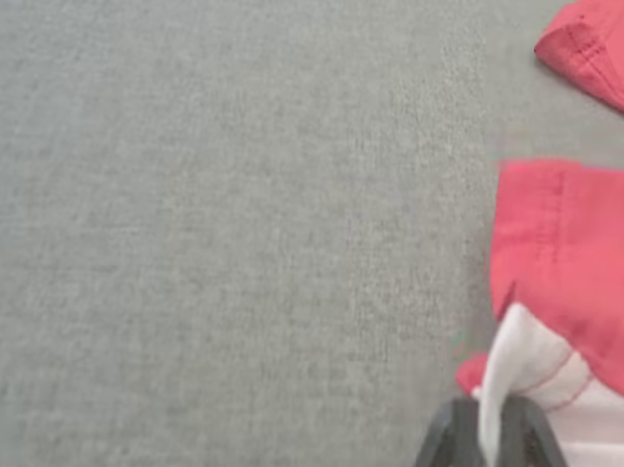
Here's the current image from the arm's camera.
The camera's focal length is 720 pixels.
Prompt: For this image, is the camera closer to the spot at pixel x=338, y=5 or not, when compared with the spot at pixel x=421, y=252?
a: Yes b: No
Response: b

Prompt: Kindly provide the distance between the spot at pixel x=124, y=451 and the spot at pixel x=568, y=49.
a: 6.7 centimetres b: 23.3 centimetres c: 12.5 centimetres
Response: b

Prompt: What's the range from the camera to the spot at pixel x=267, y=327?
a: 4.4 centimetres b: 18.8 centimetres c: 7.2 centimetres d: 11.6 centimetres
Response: b

